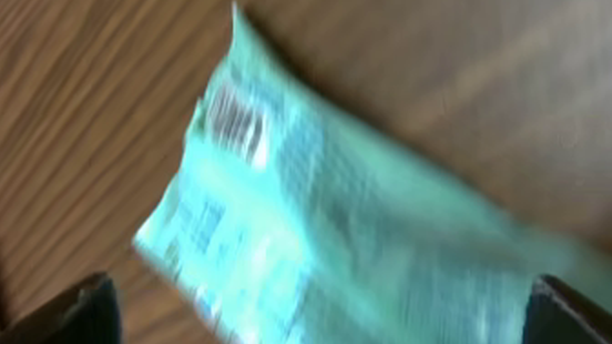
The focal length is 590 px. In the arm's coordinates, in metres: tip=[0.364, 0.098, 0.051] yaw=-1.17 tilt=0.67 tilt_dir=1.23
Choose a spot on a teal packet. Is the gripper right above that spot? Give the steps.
Teal packet: at (350, 266)
Where the gripper would land: (441, 232)
Offset right in the picture ≈ -0.022 m
Offset up in the picture ≈ -0.010 m
Picture right, in the arm's axes = (cos(yaw), sin(yaw)) = (cos(-1.17), sin(-1.17)) = (0.390, -0.921)
Picture up, in the arm's axes = (-sin(yaw), cos(yaw)) = (0.921, 0.390)
Move = offset right · picture right + offset up · picture up = -0.022 · (0.390, -0.921) + (-0.010) · (0.921, 0.390) = (-0.018, 0.016) m
New position = tip + move = (0.364, 0.098) + (-0.018, 0.016) = (0.346, 0.114) m
Distance to move = √((-0.018)² + 0.016²) = 0.024 m
Lined up (within 0.02 m)? 0.024 ≥ 0.02, so no
